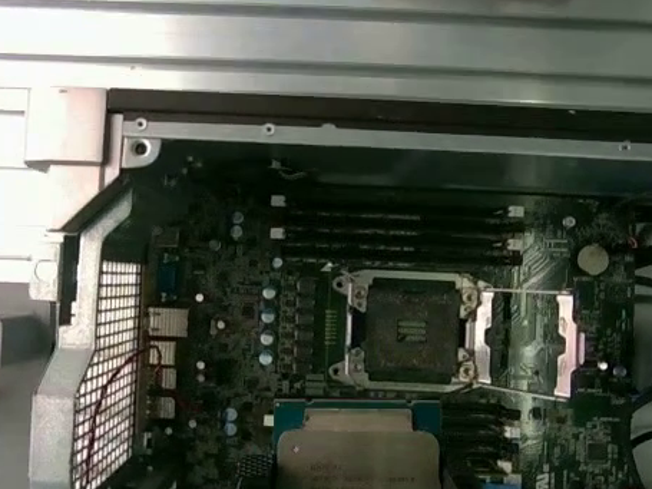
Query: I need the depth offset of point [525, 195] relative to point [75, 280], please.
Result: 132 mm.
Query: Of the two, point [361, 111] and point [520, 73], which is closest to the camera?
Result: Point [361, 111].
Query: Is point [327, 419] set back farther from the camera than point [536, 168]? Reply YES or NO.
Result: NO.
